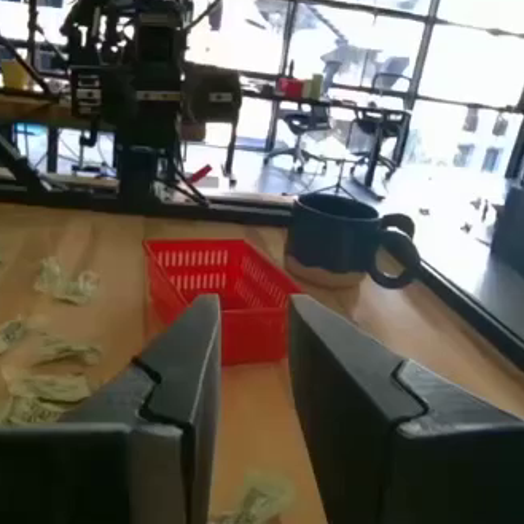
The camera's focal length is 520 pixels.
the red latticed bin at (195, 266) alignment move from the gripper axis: Left 0.031 meters, down 0.159 meters.
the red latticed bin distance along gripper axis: 0.386 meters.
